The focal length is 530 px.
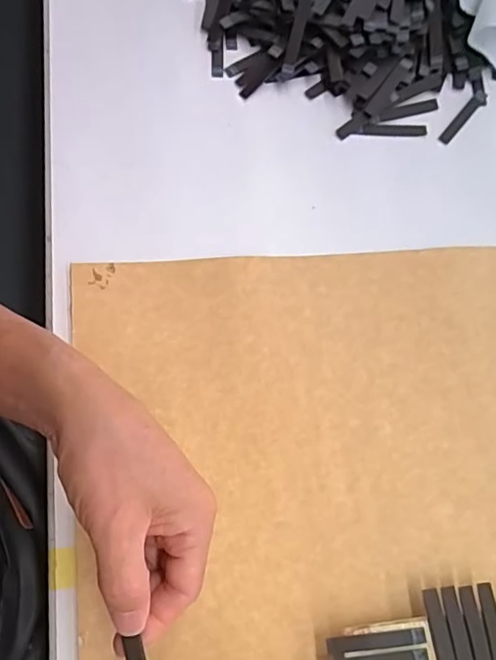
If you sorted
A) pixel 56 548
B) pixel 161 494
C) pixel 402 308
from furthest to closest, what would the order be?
pixel 402 308, pixel 56 548, pixel 161 494

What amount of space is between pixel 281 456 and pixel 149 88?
31.3cm

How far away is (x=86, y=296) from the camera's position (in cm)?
36.7

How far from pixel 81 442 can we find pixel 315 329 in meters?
0.200

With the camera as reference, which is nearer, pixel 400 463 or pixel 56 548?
pixel 56 548

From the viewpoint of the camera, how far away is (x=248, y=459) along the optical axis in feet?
1.122

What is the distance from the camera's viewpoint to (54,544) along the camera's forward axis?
307 millimetres

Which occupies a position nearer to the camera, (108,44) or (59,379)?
(59,379)

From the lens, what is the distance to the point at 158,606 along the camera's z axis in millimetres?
237

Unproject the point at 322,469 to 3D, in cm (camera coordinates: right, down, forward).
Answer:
(5.0, 9.3, 34.3)

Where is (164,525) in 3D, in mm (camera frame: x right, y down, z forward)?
(-39, 91, 233)

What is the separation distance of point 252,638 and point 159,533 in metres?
0.123

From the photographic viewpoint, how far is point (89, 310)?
1.199ft

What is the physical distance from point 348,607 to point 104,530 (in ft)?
0.593

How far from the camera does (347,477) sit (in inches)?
13.48

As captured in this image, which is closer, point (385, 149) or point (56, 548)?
point (56, 548)

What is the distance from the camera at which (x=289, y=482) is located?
1.112ft

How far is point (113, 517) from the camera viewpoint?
217 millimetres

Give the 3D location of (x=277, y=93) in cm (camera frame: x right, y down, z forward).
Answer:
(2.2, -18.3, 44.4)

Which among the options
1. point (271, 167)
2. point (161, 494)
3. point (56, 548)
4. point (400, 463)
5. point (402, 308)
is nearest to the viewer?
point (161, 494)

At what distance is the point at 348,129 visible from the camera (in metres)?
0.434

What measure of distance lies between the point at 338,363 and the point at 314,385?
24 millimetres
